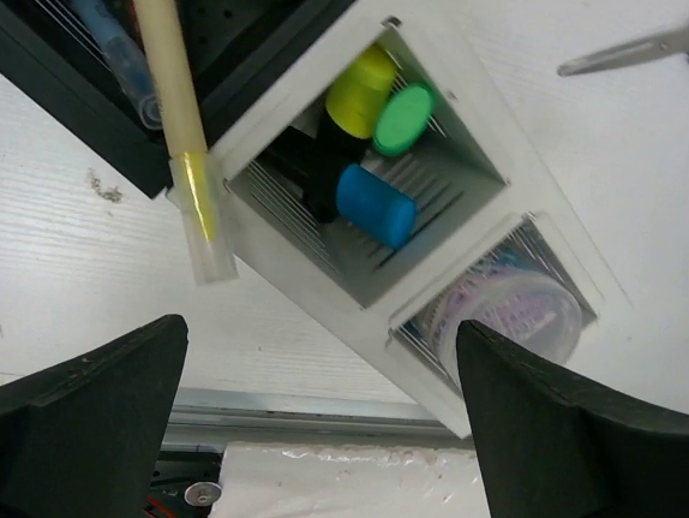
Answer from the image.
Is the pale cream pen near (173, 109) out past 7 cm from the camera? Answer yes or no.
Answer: yes
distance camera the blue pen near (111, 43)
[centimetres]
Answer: 15.5 cm
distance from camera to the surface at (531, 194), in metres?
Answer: 0.183 m
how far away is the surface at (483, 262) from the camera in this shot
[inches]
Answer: 7.6 in
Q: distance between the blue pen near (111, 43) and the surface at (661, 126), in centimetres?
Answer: 35.6 cm
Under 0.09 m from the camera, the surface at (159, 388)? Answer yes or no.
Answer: no
